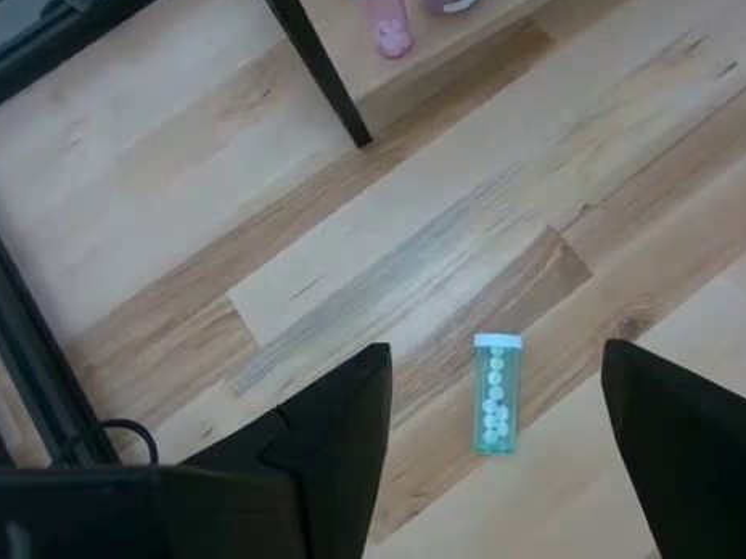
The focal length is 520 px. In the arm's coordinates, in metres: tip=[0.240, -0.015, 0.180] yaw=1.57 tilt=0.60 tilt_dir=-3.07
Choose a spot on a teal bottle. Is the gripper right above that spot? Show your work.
Teal bottle: at (494, 402)
Spot straight below the gripper: (485, 393)
Gap right in the picture ~ 0.005 m
Gap up in the picture ~ -0.005 m
Picture right, in the arm's axes = (cos(yaw), sin(yaw)) = (cos(1.57), sin(1.57)) = (0.001, 1.000)
Picture up, in the arm's axes = (-sin(yaw), cos(yaw)) = (-1.000, 0.001)
Move = gap right * picture right + gap up * picture up = 0.005 * (0.001, 1.000) + (-0.005) * (-1.000, 0.001) = (0.005, 0.005) m
New position = tip + move = (0.240, -0.015) + (0.005, 0.005) = (0.245, -0.010) m
Distance to move = sqrt(0.005**2 + 0.005**2) = 0.007 m
Lined up (within 0.02 m)? 0.007 < 0.02, so yes
